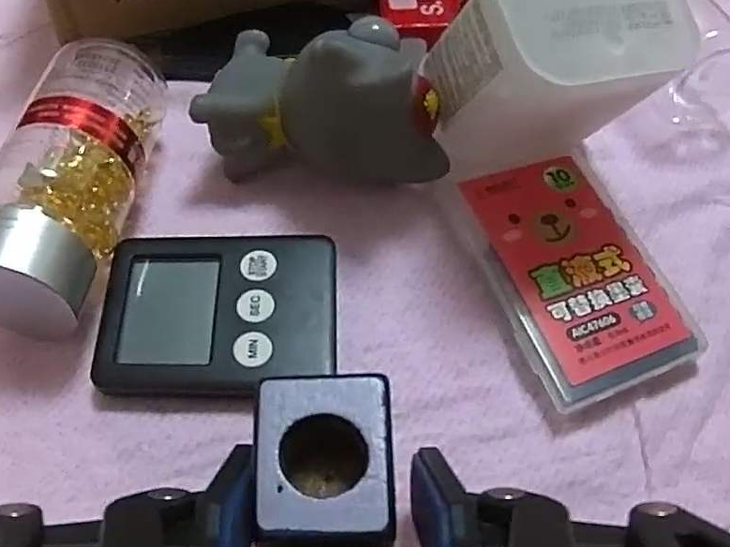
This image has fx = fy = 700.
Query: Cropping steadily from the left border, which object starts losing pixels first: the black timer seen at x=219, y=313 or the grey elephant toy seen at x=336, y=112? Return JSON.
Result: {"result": "the black timer"}
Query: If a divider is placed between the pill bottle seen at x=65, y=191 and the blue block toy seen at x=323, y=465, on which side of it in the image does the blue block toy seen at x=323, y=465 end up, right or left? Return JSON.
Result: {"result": "right"}
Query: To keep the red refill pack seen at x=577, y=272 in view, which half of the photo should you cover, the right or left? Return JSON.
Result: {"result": "left"}
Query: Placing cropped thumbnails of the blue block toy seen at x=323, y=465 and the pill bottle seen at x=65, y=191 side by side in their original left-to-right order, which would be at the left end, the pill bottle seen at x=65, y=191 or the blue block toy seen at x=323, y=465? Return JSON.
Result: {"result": "the pill bottle"}
